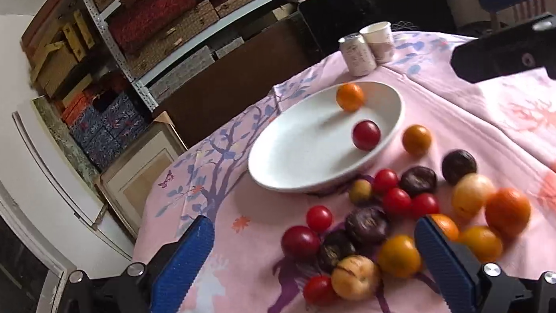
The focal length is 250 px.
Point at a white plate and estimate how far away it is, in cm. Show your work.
Position in the image: (307, 150)
Edge pixels: (254, 179), (400, 96)
Apparent size = √((400 − 254)² + (179 − 96)²) = 168 px
Physical size ≈ 24.4 cm
Depth = focal length × physical size ÷ apparent size = 250 × 24.4 ÷ 168 = 36.3 cm
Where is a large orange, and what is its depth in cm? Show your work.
Position in the image: (351, 98)
Edge pixels: (343, 84), (356, 110)
Apparent size = √((356 − 343)² + (110 − 84)²) = 29 px
Physical size ≈ 5.1 cm
Depth = focal length × physical size ÷ apparent size = 250 × 5.1 ÷ 29 = 44.0 cm
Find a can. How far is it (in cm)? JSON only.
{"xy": [356, 51], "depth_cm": 49.3}
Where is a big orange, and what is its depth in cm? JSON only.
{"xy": [398, 259], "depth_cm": 17.2}
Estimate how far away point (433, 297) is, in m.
0.156
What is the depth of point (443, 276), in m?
0.076
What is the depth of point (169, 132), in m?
1.101
